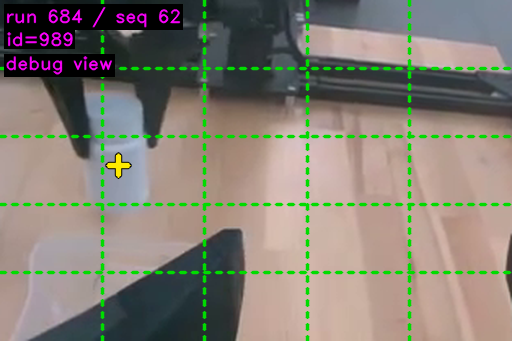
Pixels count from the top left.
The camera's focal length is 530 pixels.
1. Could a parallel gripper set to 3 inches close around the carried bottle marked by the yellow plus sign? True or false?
True.
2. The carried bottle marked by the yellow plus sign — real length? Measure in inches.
About 3.1 inches.
